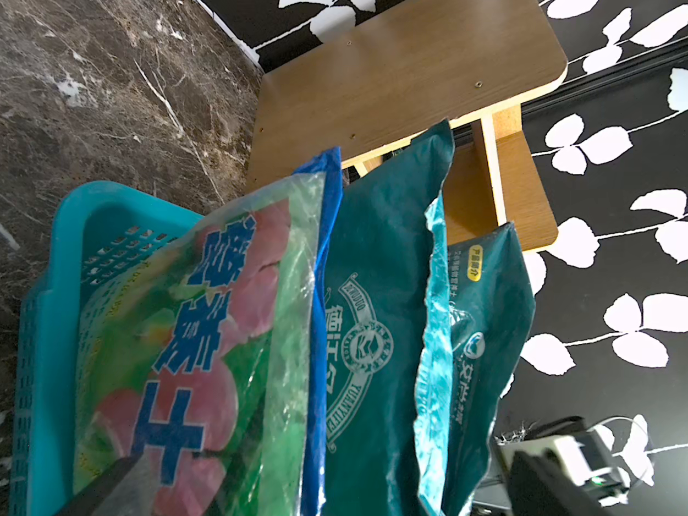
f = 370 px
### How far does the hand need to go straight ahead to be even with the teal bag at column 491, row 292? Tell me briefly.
15.1 centimetres along the approach axis.

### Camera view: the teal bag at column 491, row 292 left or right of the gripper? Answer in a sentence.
I'm going with right.

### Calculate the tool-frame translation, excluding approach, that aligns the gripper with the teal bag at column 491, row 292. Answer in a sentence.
Move 10.6 centimetres to the right and 4.0 centimetres down.

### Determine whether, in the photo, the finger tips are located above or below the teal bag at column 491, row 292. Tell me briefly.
The finger tips appear below the teal bag at column 491, row 292 in the photo.

